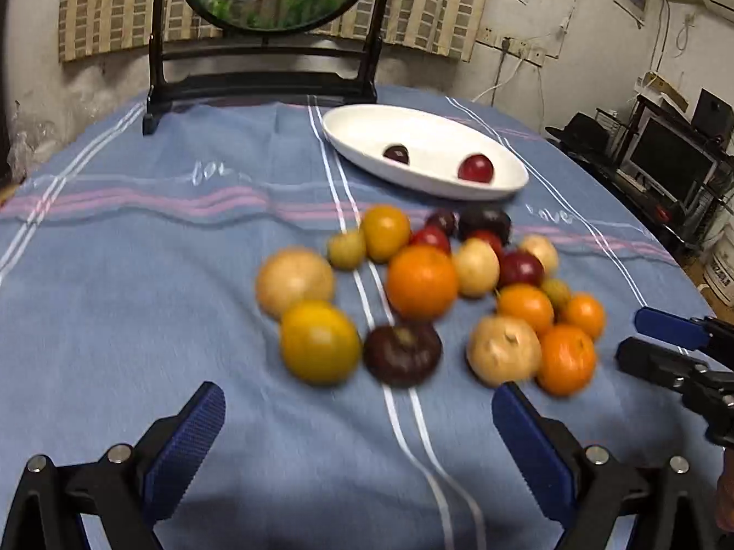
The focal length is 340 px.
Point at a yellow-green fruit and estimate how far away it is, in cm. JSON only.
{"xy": [346, 250], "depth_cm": 22.0}
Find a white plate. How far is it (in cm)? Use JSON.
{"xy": [361, 131], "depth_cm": 40.5}
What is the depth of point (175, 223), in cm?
22.9
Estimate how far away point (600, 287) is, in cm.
26.7
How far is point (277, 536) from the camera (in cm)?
10.5
